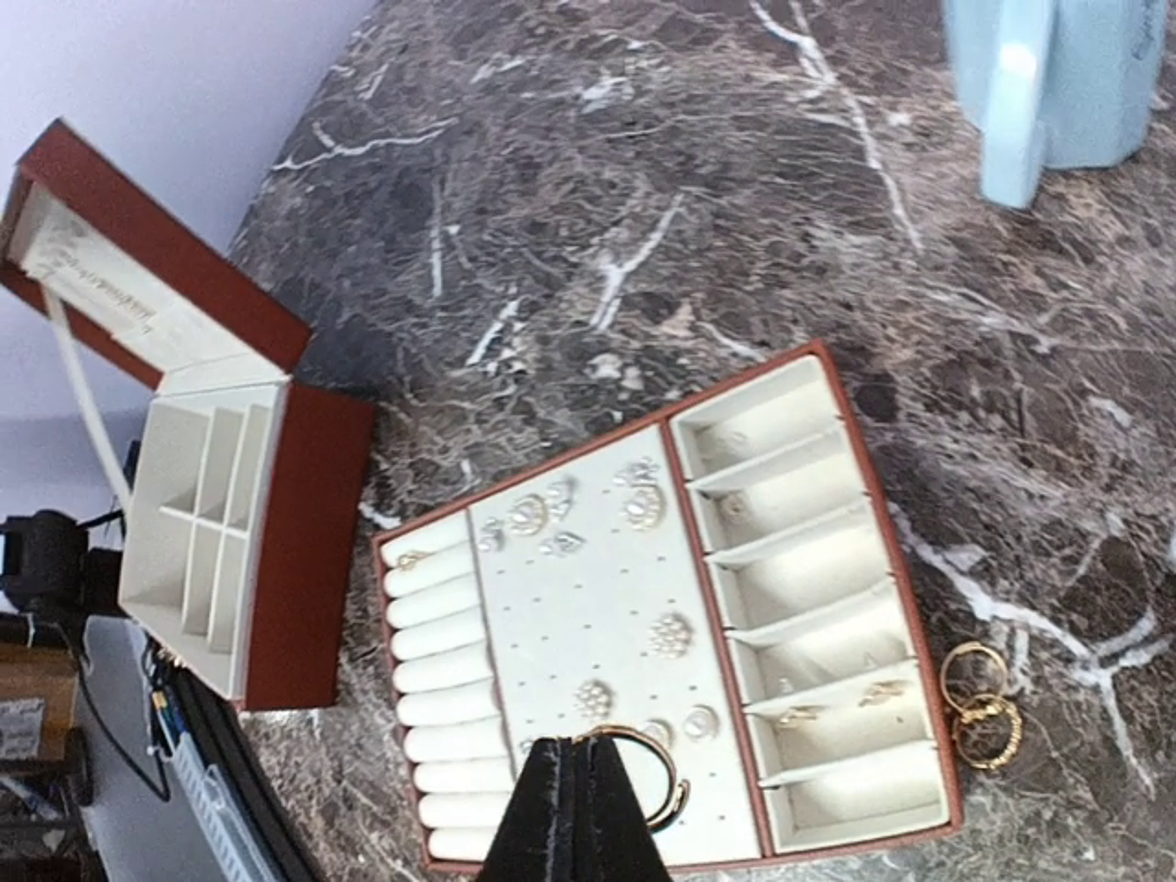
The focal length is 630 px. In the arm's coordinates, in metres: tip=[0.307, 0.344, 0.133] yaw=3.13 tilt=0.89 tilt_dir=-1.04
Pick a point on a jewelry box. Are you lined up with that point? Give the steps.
Jewelry box: at (691, 579)
Going straight down, the gripper lands at: (756, 692)
Gap right in the picture ≈ -0.019 m
Gap up in the picture ≈ 0.037 m
Picture right, in the arm's axes = (cos(yaw), sin(yaw)) = (cos(3.13), sin(3.13)) = (-1.000, 0.012)
Picture up, in the arm's axes = (-sin(yaw), cos(yaw)) = (-0.012, -1.000)
Move = gap right × picture right + gap up × picture up = -0.019 × (-1.000, 0.012) + 0.037 × (-0.012, -1.000) = (0.019, -0.037) m
Target = tip + move = (0.307, 0.344) + (0.019, -0.037) = (0.326, 0.307) m
Distance to move = √(0.019² + (-0.037)²) = 0.042 m
Lined up (within 0.02 m)? 0.042 ≥ 0.02, so no
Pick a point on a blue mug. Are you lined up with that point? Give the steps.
Blue mug: at (1055, 74)
Going straight down, the gripper lands at: (756, 692)
Gap right in the picture ≈ 0.127 m
Gap up in the picture ≈ 0.159 m
Picture right, in the arm's axes = (cos(yaw), sin(yaw)) = (cos(3.13), sin(3.13)) = (-1.000, 0.012)
Picture up, in the arm's axes = (-sin(yaw), cos(yaw)) = (-0.012, -1.000)
Move = gap right × picture right + gap up × picture up = 0.127 × (-1.000, 0.012) + 0.159 × (-0.012, -1.000) = (-0.129, -0.157) m
Target = tip + move = (0.307, 0.344) + (-0.129, -0.157) = (0.178, 0.187) m
Distance to move = √((-0.129)² + (-0.157)²) = 0.203 m
Lined up (within 0.02 m)? 0.203 ≥ 0.02, so no
